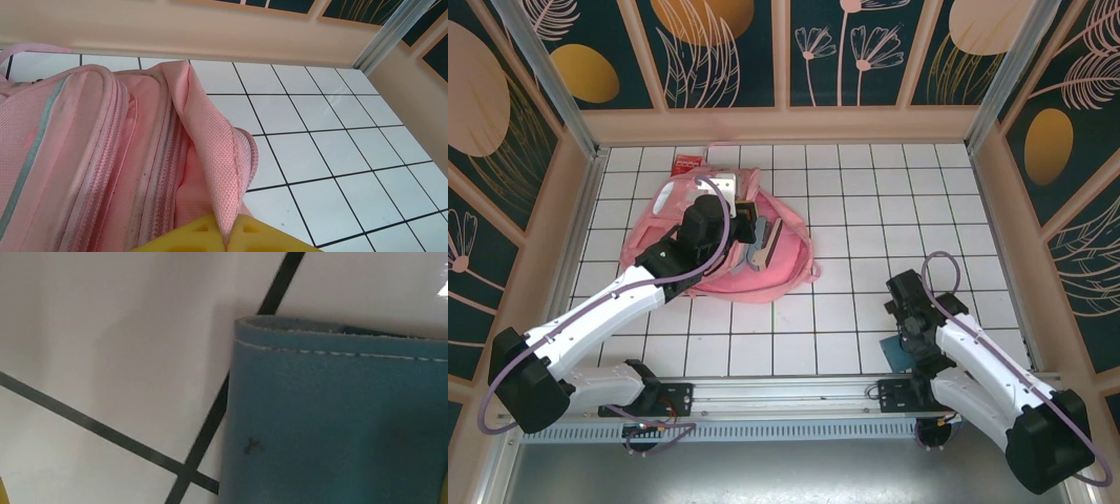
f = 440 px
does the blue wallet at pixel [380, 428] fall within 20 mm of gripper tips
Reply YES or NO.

NO

